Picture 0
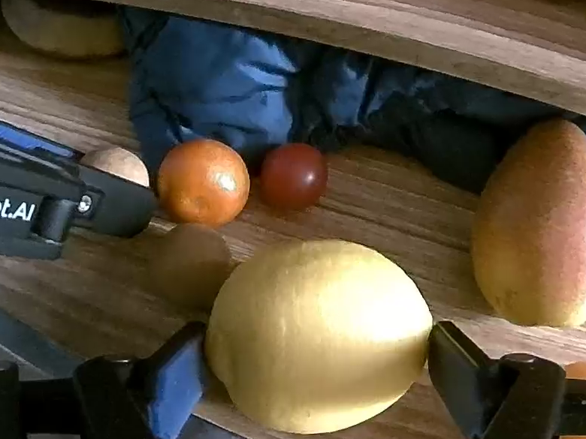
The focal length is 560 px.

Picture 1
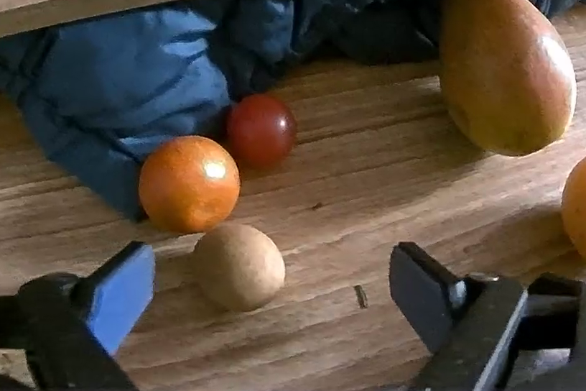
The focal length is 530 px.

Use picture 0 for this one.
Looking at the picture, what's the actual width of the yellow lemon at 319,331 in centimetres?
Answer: Best guess: 5.4 centimeters.
